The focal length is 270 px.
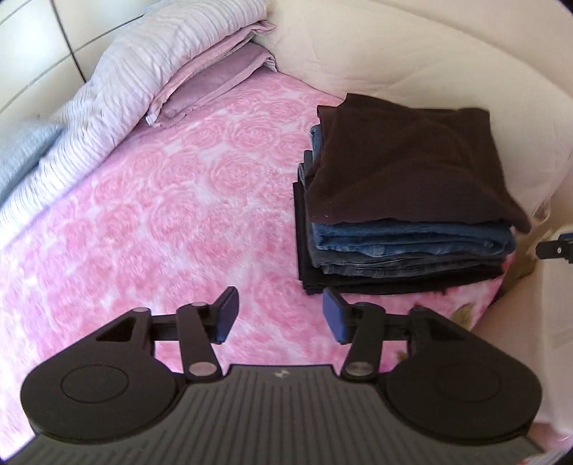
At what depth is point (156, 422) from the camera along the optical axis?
39 millimetres

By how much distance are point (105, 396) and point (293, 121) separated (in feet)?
1.991

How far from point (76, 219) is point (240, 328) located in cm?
52.3

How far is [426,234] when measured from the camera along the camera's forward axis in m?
0.284

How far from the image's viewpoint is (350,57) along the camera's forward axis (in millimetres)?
533

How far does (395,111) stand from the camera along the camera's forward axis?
1.161ft

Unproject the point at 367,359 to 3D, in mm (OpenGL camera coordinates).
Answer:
(23, -34, -66)

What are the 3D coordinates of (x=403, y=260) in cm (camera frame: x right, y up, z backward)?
(15.1, -3.2, -31.7)

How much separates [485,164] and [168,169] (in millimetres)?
606

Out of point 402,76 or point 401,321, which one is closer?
point 401,321

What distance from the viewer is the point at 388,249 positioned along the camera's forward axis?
0.297 m

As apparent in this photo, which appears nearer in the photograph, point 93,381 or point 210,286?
point 93,381

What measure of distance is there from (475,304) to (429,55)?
1.586 feet

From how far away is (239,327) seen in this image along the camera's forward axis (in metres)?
0.355

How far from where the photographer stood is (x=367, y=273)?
0.335 metres

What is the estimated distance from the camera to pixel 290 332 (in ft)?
1.120

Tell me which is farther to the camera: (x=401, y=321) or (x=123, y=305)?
(x=123, y=305)

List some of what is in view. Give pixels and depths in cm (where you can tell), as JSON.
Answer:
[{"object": "bluish-grey cushion", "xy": [21, 150]}, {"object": "pink rose-patterned blanket", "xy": [171, 214], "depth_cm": 47.9}]
